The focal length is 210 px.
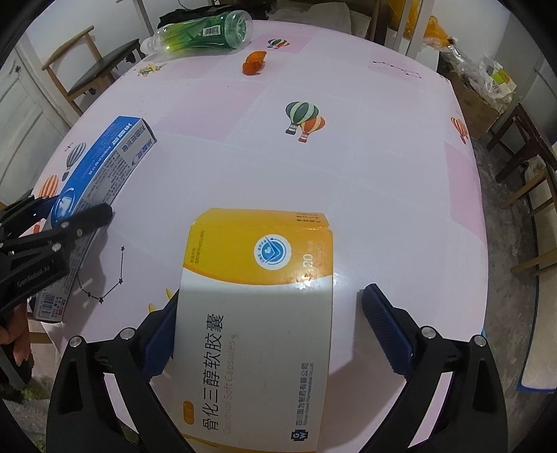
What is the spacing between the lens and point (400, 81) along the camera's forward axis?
201 mm

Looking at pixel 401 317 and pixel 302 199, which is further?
pixel 302 199

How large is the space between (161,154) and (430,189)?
9.10 inches

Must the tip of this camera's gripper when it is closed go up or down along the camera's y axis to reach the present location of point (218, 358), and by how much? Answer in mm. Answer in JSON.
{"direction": "down", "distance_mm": 20}

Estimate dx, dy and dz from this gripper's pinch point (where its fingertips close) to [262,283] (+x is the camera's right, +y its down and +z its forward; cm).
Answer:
(-0.7, -1.3, -3.8)

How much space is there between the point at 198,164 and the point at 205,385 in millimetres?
148

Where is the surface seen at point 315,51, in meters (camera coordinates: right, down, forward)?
(0.058, -0.259, 0.229)

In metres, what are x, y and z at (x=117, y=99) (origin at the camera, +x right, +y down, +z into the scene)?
(-0.252, -0.207, 0.222)

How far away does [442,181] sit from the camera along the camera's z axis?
14.2cm

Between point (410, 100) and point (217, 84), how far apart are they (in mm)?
229

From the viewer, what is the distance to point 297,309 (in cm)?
8.6

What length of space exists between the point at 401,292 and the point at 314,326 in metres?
0.07

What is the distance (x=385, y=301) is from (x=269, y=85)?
223mm

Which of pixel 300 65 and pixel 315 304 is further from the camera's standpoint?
pixel 300 65

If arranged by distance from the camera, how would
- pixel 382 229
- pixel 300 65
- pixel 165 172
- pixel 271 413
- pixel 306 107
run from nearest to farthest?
pixel 271 413 < pixel 382 229 < pixel 165 172 < pixel 306 107 < pixel 300 65

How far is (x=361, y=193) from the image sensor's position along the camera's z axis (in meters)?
0.14

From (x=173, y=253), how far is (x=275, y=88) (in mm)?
186

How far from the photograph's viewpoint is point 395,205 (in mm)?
135

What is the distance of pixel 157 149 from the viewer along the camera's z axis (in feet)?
0.54

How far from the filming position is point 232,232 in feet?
0.33

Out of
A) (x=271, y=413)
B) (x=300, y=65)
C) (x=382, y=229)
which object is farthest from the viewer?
(x=300, y=65)

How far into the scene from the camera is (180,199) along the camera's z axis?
0.14m

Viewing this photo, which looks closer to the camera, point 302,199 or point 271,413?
point 271,413

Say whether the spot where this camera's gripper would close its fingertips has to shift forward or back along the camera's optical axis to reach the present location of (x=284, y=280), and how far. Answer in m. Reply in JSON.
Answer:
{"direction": "back", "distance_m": 0.038}

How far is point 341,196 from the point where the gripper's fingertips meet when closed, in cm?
7.4

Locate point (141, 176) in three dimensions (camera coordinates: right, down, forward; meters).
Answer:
(-0.116, -0.046, 0.155)

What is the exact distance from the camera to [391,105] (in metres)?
0.18
